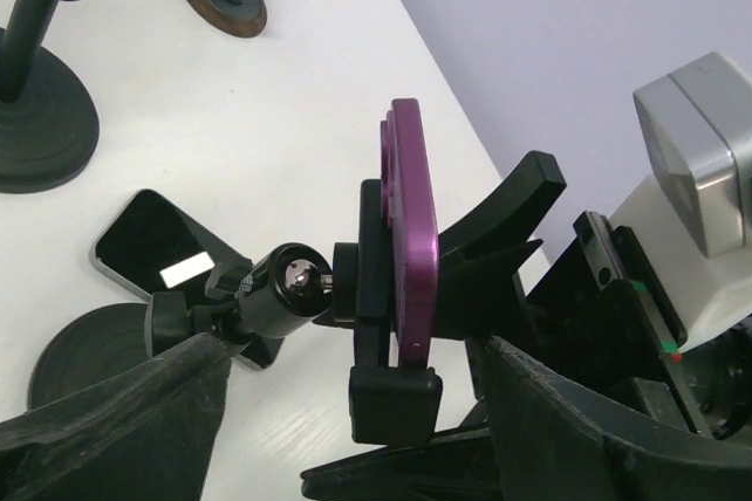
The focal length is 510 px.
What is the Euclidean distance from the gripper fingertips to the phone @ <158, 252>?
[a] 24.4 cm [b] 44.1 cm
=> a
